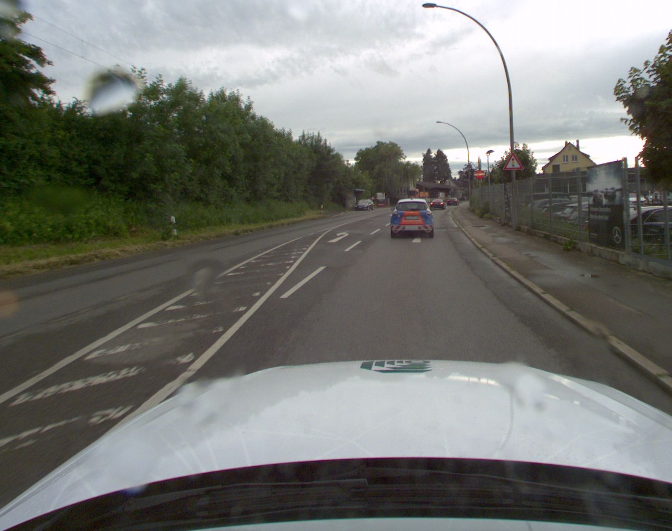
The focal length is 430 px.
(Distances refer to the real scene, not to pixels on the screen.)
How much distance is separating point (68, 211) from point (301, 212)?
2186cm

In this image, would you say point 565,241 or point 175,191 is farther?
point 175,191

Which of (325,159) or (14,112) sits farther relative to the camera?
(325,159)

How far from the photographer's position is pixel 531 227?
14968 mm

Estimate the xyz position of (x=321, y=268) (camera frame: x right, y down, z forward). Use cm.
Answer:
(-27, 4, 961)

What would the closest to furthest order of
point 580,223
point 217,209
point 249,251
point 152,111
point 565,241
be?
point 580,223 → point 565,241 → point 249,251 → point 152,111 → point 217,209

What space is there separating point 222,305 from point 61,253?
8746 mm

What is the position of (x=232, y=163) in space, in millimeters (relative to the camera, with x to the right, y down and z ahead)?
(-6524, -6563, 27754)

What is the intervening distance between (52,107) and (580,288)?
66.2 feet

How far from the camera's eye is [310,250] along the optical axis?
13097 mm

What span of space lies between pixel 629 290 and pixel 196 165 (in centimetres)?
2053

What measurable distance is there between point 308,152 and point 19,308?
132 feet

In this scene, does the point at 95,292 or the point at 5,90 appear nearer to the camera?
the point at 95,292

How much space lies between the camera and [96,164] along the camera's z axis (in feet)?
57.0

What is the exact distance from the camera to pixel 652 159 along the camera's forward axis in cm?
911

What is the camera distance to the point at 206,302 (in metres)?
6.80

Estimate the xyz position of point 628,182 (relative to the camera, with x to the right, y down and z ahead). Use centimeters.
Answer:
(582, -159, 767)

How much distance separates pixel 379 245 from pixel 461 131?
121 ft

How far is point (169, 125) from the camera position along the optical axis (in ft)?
61.2

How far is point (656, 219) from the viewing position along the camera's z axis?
7.59 m

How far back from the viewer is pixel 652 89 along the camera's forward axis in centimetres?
915

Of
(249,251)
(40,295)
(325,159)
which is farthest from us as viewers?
(325,159)

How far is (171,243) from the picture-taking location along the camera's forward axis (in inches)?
633
